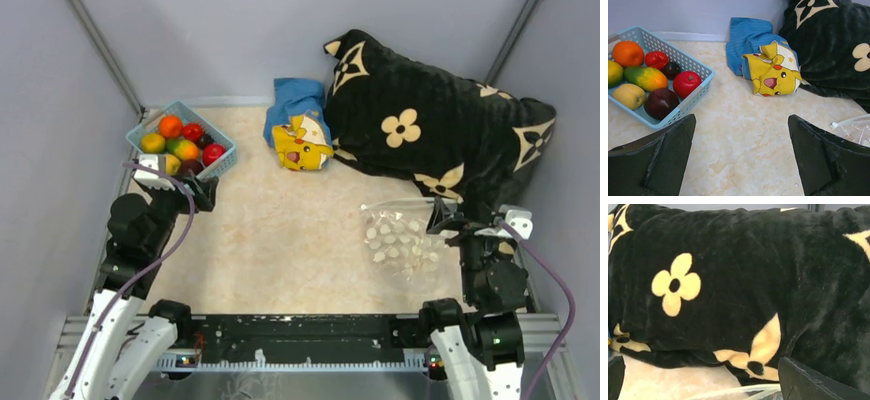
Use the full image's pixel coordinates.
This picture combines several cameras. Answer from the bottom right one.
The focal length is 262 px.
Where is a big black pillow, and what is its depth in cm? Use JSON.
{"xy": [761, 288], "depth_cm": 37.4}
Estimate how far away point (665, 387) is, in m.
0.51
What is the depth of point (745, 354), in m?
0.40
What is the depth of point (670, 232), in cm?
48.3
